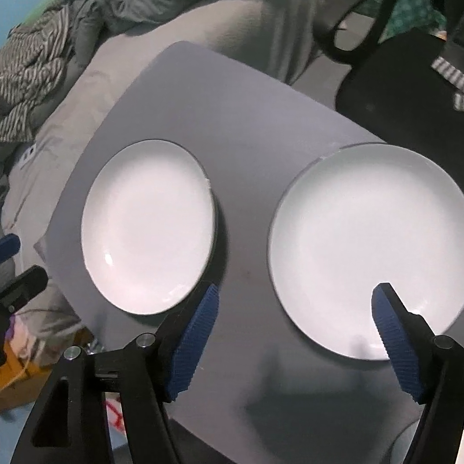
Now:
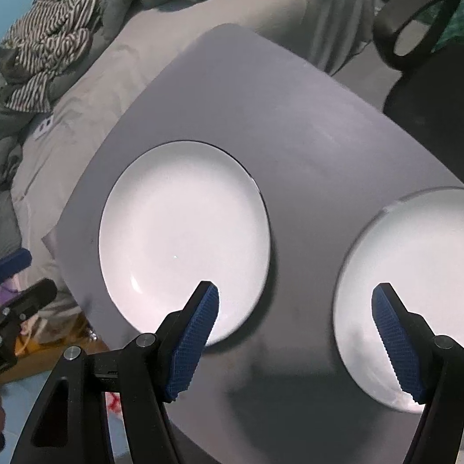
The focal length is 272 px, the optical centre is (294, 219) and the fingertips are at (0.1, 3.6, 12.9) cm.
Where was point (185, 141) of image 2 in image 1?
[147, 140]
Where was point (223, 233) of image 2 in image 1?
[182, 218]
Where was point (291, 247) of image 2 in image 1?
[237, 222]
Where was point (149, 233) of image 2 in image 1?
[123, 225]
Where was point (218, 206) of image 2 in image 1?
[176, 195]
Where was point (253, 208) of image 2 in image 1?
[202, 191]
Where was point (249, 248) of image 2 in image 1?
[200, 228]
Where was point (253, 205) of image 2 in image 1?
[201, 188]
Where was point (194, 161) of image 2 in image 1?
[155, 157]
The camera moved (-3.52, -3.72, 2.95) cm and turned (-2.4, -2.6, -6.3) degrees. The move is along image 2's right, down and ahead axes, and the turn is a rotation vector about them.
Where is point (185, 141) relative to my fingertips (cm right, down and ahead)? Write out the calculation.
Same point in image 1: (147, 140)
Lens distortion: too large to triangulate
Depth ~ 20.6 cm
Right of the camera ~ -9.1 cm
Down from the camera ~ -6.5 cm
From the fingertips = (right, down, depth) - fingertips = (-9.1, -6.5, 20.6) - (0.1, 3.6, 12.9) = (-9.2, -10.1, 7.7) cm
Would the fingertips close on that exact spot? no
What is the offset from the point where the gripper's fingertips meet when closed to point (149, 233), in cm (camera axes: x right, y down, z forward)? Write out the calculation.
Same point in image 1: (123, 225)
Lens distortion: too large to triangulate
Depth ~ 22.8 cm
Right of the camera ~ -13.6 cm
Down from the camera ~ 1.3 cm
From the fingertips = (right, down, depth) - fingertips = (-13.6, 1.3, 22.8) - (0.1, 3.6, 12.9) = (-13.7, -2.3, 9.9) cm
Would the fingertips close on that exact spot? no
